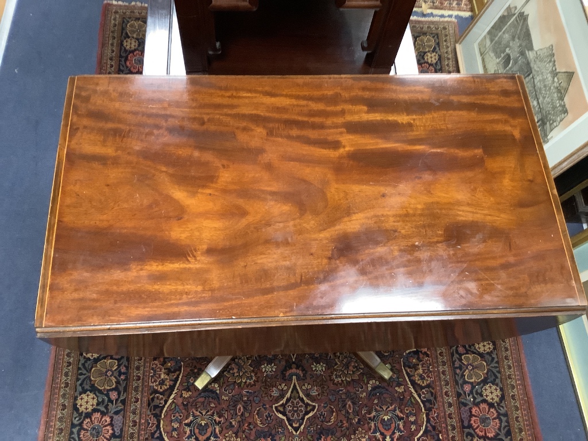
**Question:** What distance is the wooden panel at (307,336) from the camera at? Answer in centimetres. Tell me briefly.
**Answer:** That's 96.6 centimetres.

**Question:** camera to the polished wood tabletop distance pls
Answer in centimetres. Tell me briefly.
**Answer:** The depth is 95.4 centimetres.

**Question:** How far does the camera sit from the spot at (338,287)? Answer in centimetres. Tell me briefly.
**Answer:** I'd say 90.9 centimetres.

**Question:** Estimate the true distance between the spot at (140,221) and the polished wood tabletop at (299,215). Answer in centimetres. Tell me briefly.
**Answer:** Approximately 26.5 centimetres.

**Question:** How far apart are the wooden panel at (307,336) and the spot at (290,193) in real space, point to point? Answer in centimetres. Tell me briefly.
**Answer:** I get 24.9 centimetres.

